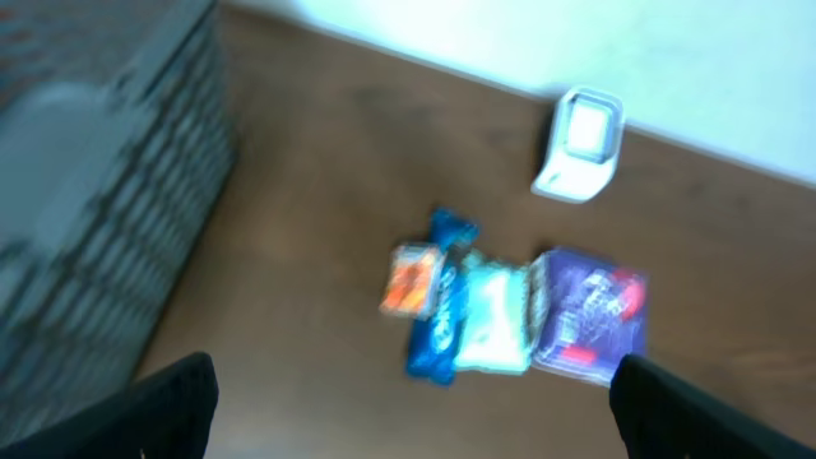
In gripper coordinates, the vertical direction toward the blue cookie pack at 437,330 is down.
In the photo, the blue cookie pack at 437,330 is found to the right of the gripper.
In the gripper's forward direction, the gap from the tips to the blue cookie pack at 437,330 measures 11.0 in.
